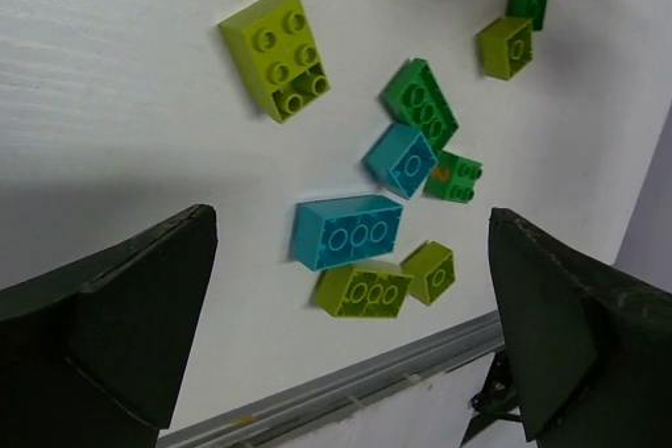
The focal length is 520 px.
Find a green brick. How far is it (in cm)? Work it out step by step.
Pixel: (268, 37)
Opposite edges: (254, 4), (302, 107)
Apparent span = √((302 - 254)² + (107 - 4)²) = 114 px
Actual span ≈ 4.8 cm
Depth = focal length · actual span / apparent span = 520 · 4.8 / 114 = 21.9 cm
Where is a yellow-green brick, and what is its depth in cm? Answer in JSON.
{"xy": [428, 264], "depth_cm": 36.4}
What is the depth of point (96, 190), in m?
0.204
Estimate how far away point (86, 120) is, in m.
0.193
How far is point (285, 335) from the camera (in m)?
0.309
